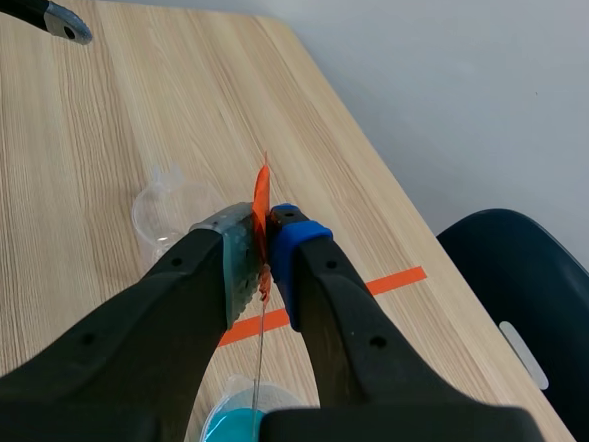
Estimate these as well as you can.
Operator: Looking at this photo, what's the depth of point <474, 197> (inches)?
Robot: Around 45.4in.
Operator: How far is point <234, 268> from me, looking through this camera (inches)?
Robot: Around 4.3in.
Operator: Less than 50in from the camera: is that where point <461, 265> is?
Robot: Yes.
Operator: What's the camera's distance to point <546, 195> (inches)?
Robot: Around 43.1in.
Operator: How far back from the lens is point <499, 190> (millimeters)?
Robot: Around 1114mm.
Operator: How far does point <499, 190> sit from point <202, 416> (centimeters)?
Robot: Around 104.4cm.
